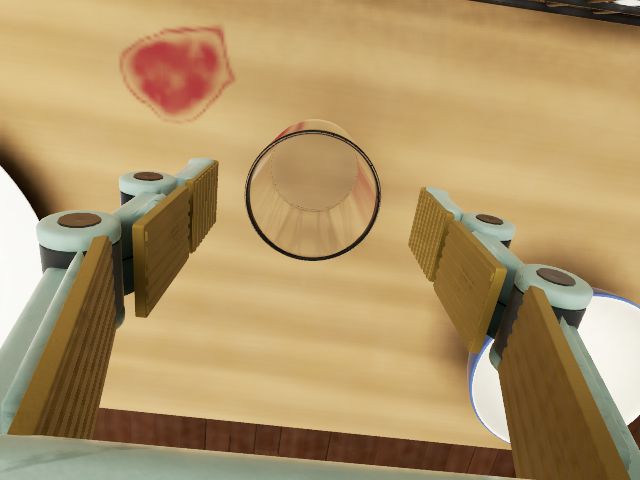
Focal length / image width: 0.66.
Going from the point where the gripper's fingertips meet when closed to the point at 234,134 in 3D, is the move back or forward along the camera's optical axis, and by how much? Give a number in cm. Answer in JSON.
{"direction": "forward", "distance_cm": 12.7}

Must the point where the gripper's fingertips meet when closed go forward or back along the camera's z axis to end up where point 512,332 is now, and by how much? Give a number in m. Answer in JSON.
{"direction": "back", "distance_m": 0.070}

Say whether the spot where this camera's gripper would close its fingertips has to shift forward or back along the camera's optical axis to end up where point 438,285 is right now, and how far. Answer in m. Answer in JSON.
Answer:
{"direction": "back", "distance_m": 0.023}

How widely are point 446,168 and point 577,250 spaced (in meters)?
0.14

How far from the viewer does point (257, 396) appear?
1.389ft

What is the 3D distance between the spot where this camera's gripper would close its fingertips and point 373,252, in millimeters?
172

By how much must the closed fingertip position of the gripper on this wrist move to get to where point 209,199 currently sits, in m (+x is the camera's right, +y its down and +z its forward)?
(-0.050, -0.009, 0.001)

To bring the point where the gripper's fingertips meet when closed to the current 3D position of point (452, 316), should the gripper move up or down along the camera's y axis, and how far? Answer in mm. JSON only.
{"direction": "down", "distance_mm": 38}

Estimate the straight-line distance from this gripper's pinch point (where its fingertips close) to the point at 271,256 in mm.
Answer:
172

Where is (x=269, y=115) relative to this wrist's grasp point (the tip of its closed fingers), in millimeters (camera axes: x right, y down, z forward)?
(-37, -83, 122)

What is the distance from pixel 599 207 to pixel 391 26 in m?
0.22

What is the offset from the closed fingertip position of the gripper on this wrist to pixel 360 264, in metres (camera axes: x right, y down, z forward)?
(0.036, 0.031, 0.169)

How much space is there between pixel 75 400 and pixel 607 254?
0.41 meters

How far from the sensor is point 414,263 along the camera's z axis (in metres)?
0.37

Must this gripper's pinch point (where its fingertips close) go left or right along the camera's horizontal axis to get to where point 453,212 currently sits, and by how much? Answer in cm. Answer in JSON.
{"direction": "right", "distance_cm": 5.7}

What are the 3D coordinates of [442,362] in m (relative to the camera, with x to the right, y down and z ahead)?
(0.116, 0.116, 0.408)

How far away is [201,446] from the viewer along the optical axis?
4.785ft

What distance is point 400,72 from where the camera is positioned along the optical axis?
1.018ft

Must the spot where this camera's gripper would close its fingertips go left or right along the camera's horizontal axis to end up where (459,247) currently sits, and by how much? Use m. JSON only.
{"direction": "right", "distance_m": 0.054}

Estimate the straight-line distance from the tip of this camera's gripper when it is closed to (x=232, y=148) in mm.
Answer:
159
